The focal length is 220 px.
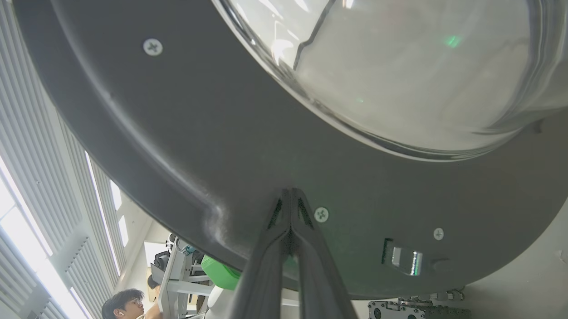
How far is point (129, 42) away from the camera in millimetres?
97

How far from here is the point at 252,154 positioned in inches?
4.11

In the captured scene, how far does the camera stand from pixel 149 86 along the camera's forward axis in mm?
97

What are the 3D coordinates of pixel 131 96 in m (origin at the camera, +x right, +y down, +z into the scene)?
(-0.064, -0.026, 0.095)

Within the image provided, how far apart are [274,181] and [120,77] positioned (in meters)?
0.079

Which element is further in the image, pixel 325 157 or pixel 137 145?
pixel 325 157

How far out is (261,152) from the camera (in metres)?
0.106

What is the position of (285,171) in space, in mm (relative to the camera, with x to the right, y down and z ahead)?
(1, 6, 109)

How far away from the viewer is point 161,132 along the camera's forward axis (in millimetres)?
96

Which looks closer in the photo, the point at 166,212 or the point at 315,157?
the point at 166,212

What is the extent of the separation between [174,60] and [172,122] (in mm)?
28

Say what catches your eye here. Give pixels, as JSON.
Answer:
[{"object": "person", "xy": [124, 303]}]

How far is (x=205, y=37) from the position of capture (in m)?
0.108

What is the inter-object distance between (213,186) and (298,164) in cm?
4.2

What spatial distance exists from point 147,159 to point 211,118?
3.2 cm

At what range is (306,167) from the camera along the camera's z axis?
0.367ft

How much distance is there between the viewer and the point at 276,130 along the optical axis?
0.362 ft
